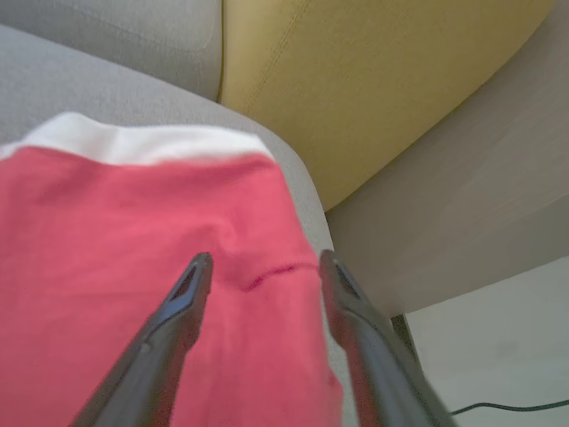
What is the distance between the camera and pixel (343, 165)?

0.51 meters

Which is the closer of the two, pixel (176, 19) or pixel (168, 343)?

Pixel (168, 343)

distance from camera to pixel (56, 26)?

0.31 meters

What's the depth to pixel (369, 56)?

0.36 meters

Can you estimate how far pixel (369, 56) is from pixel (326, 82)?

0.06 meters

